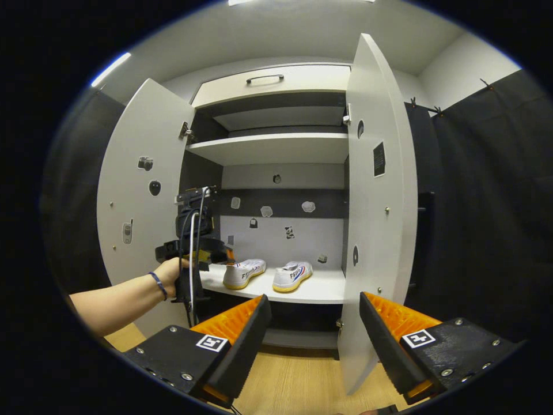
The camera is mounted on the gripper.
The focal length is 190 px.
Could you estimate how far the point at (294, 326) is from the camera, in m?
I'd say 0.55 m.
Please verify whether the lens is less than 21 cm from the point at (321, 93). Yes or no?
no
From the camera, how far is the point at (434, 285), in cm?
The point at (434, 285) sits about 63 cm away.
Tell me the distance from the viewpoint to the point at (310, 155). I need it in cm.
The camera is 61 cm from the point at (310, 155).
